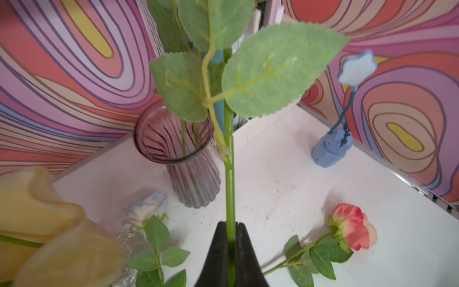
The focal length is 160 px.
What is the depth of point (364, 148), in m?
0.476
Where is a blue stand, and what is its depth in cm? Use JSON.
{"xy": [329, 151], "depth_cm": 37.8}
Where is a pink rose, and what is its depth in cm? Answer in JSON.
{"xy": [357, 232], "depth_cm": 29.3}
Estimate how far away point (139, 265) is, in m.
0.275
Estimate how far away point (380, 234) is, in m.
0.335
